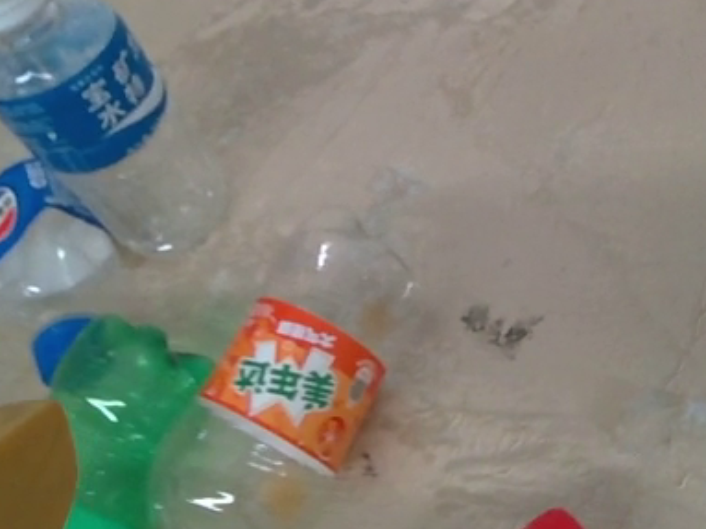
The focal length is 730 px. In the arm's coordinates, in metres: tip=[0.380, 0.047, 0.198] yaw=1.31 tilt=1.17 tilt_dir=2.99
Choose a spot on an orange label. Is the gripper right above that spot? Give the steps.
Orange label: pixel (294, 376)
Where the gripper would land: below the picture
Offset right in the picture ≈ -0.074 m
Offset up in the picture ≈ 0.070 m
Picture right, in the arm's axes = (cos(yaw), sin(yaw)) = (cos(1.31), sin(1.31)) = (0.258, 0.966)
Picture up, in the arm's axes = (-sin(yaw), cos(yaw)) = (-0.966, 0.258)
Move = offset right × picture right + offset up × picture up = -0.074 × (0.258, 0.966) + 0.070 × (-0.966, 0.258) = (-0.087, -0.053) m
Target = tip + move = (0.380, 0.047) + (-0.087, -0.053) = (0.293, -0.006) m
Distance to move = √((-0.087)² + (-0.053)²) = 0.102 m
Lined up (within 0.02 m)? 0.102 ≥ 0.02, so no
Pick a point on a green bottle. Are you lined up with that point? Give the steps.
Green bottle: pixel (115, 373)
Where the gripper would land: below the picture
Offset right in the picture ≈ -0.149 m
Offset up in the picture ≈ 0.082 m
Picture right, in the arm's axes = (cos(yaw), sin(yaw)) = (cos(1.31), sin(1.31)) = (0.258, 0.966)
Picture up, in the arm's axes = (-sin(yaw), cos(yaw)) = (-0.966, 0.258)
Move = offset right × picture right + offset up × picture up = -0.149 × (0.258, 0.966) + 0.082 × (-0.966, 0.258) = (-0.118, -0.123) m
Target = tip + move = (0.380, 0.047) + (-0.118, -0.123) = (0.262, -0.076) m
Distance to move = √((-0.118)² + (-0.123)²) = 0.170 m
Lined up (within 0.02 m)? 0.170 ≥ 0.02, so no
